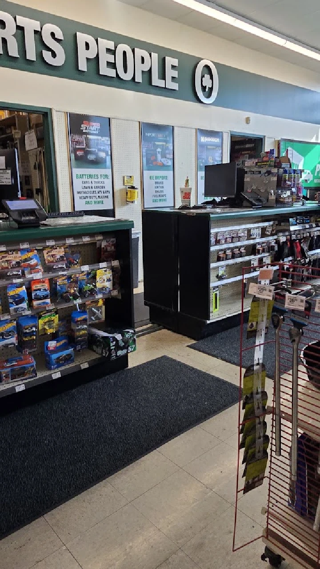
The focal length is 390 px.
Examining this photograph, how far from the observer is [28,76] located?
4.52 metres

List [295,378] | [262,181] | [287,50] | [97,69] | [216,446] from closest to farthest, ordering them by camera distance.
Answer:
[295,378] < [216,446] < [262,181] < [97,69] < [287,50]

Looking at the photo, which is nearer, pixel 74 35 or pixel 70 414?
pixel 70 414

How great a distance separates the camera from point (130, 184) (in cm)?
572

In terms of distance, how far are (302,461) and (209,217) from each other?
8.01ft

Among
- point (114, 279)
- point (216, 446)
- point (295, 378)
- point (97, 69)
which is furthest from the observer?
point (97, 69)

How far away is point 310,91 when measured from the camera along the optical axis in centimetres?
903

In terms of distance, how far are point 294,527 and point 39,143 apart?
5098mm

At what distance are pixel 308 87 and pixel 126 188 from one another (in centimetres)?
590

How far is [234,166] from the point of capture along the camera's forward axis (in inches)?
162

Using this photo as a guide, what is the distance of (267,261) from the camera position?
14.6 feet

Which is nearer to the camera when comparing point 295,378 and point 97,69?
point 295,378

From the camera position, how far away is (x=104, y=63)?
16.9 feet

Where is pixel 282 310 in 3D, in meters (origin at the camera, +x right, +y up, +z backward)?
(0.41, -0.09, -1.30)

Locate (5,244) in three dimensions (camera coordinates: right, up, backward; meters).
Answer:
(-0.98, 0.25, -2.49)

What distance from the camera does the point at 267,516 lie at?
1.54m

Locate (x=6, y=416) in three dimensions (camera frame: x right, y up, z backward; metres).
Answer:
(-1.06, -0.91, -2.72)

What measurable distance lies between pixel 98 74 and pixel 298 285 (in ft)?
12.2

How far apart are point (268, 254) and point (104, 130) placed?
2.79m

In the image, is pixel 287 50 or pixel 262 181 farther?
pixel 287 50

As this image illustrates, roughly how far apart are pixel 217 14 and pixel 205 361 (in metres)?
4.82

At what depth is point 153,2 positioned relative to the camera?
5348 mm

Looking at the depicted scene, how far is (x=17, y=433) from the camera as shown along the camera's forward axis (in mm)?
2527
